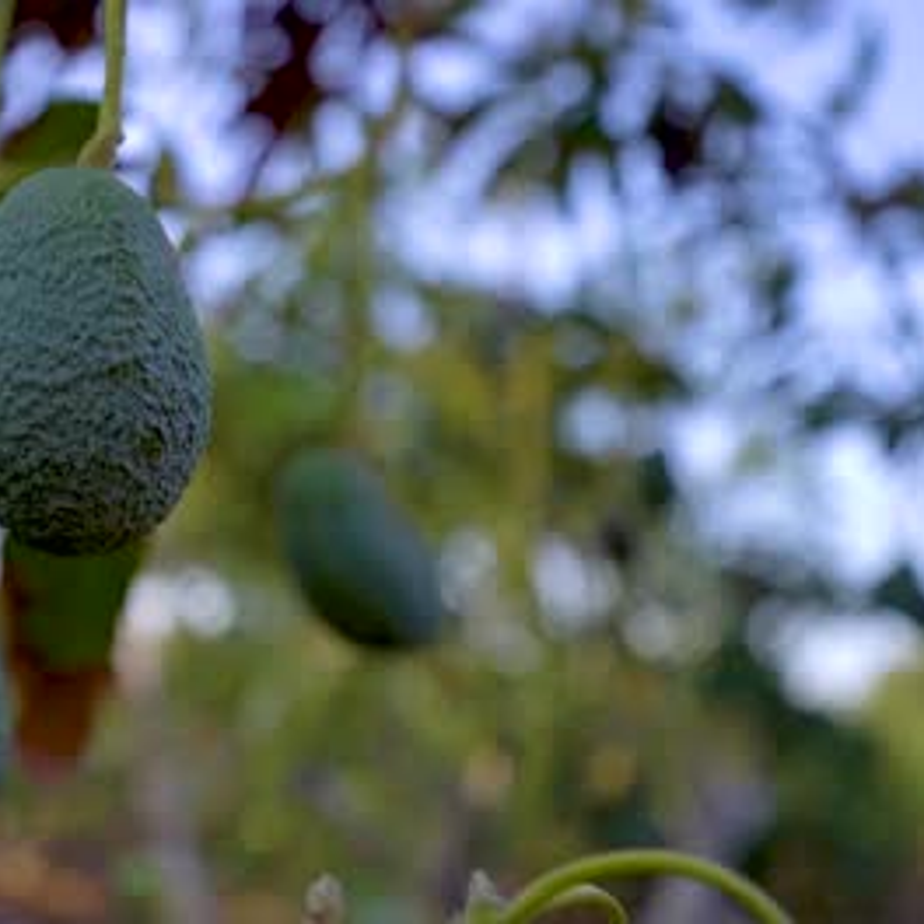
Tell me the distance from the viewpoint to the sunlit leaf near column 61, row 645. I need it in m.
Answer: 0.995 m.
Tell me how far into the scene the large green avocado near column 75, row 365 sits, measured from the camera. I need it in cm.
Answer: 68.1 cm.
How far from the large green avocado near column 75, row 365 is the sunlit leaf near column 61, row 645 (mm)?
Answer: 326 mm.
